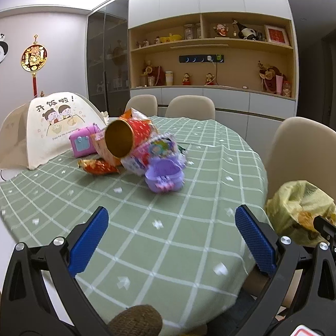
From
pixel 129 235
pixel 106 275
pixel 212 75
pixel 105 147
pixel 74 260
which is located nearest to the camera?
pixel 74 260

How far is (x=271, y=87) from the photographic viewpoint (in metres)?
1.133

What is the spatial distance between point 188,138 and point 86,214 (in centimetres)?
41.5

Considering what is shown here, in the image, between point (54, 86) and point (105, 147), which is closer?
point (105, 147)

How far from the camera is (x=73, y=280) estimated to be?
4.3 cm

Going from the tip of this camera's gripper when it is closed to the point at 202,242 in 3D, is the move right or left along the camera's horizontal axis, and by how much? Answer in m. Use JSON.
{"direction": "right", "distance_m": 0.041}

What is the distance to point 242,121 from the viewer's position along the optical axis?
1223mm

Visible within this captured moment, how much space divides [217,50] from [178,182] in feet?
5.349

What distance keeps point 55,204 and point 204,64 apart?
67.36 inches

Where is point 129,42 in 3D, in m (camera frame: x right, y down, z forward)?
(-0.436, -1.391, 1.325)

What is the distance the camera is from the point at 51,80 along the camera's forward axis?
4.584 ft

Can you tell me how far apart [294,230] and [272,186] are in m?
0.392

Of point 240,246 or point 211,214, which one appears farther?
point 211,214

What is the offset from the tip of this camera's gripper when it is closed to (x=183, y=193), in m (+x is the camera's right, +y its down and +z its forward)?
(0.025, 0.012, 0.145)

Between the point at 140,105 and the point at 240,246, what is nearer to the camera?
the point at 240,246

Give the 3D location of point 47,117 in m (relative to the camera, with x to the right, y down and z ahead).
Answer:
(-0.449, -0.185, 0.442)

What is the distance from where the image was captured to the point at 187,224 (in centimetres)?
21.3

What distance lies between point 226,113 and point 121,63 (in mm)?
1340

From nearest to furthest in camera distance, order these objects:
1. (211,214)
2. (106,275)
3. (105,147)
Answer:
(106,275) < (211,214) < (105,147)

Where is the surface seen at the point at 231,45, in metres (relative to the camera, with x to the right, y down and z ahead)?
(0.595, -1.157, 1.079)

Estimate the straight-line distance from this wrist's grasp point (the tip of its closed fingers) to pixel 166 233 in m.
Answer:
0.088

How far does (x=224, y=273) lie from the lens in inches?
5.59

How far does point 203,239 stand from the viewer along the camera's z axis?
0.187 meters

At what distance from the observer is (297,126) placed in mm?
501

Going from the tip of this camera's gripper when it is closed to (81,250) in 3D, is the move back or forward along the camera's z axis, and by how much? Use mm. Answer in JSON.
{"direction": "back", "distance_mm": 63}

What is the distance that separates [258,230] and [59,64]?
2435 millimetres

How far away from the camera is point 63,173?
13.54 inches
